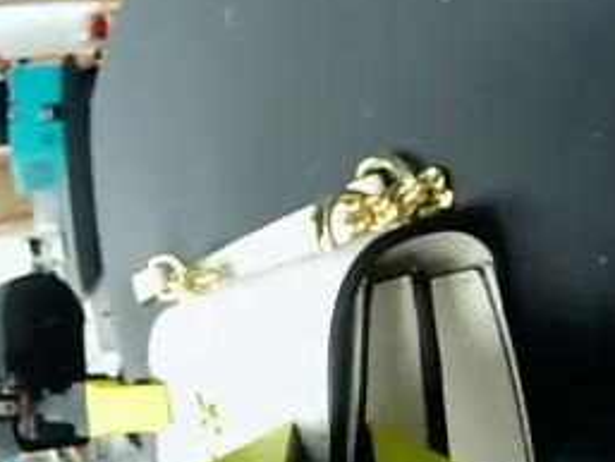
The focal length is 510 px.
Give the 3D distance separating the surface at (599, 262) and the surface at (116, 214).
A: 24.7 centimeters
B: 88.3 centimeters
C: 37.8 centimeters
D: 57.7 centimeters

D

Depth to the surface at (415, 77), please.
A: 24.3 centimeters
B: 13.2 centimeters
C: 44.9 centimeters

B

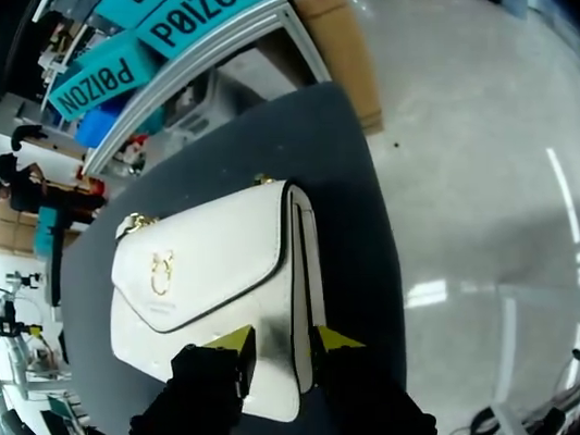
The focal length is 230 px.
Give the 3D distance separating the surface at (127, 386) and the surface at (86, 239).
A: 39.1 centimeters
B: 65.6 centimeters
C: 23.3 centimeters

A

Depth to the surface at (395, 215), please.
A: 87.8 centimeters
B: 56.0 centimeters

A

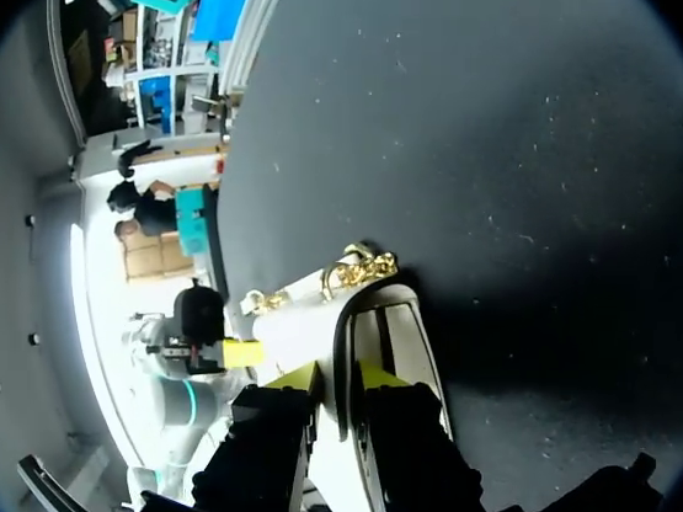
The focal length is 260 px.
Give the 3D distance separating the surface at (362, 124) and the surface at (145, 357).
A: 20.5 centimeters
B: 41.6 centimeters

B

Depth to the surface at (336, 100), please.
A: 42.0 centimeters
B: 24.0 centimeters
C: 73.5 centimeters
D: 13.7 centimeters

D

